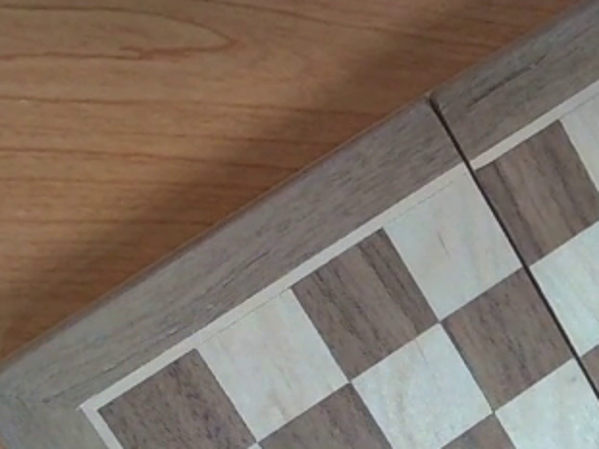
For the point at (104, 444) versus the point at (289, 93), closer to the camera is the point at (104, 444).
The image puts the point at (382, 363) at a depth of 8.0 inches.
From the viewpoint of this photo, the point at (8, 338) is 8.4 inches away.
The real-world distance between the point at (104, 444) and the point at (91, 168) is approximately 3.0 inches.
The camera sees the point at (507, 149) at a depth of 8.2 inches.
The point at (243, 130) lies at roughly 8.8 inches from the camera.
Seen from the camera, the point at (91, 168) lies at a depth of 8.6 inches.
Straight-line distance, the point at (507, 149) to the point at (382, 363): 2.7 inches.
